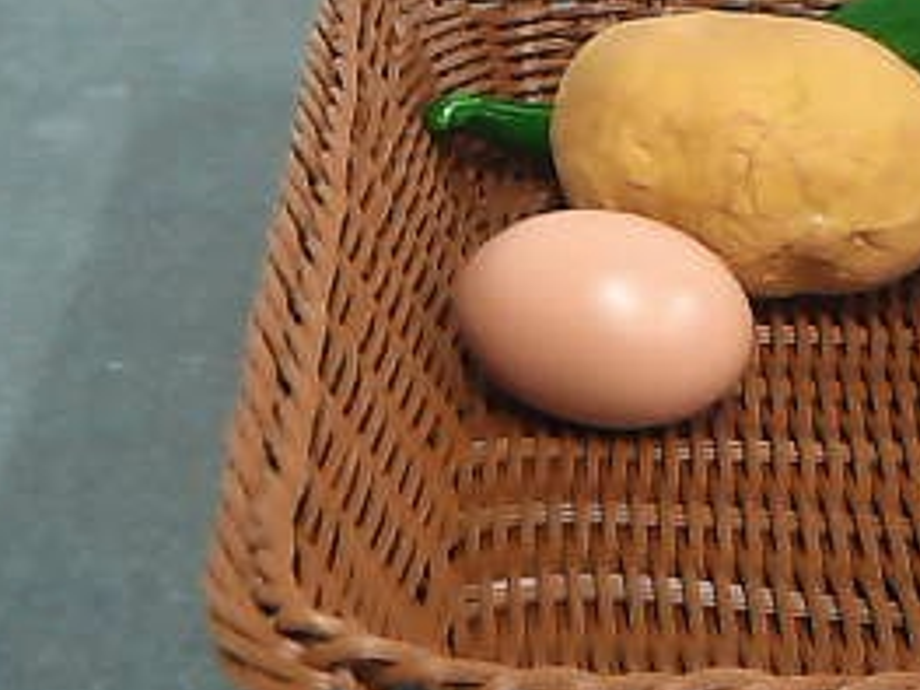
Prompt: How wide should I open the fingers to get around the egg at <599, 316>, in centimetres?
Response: 5.8 centimetres

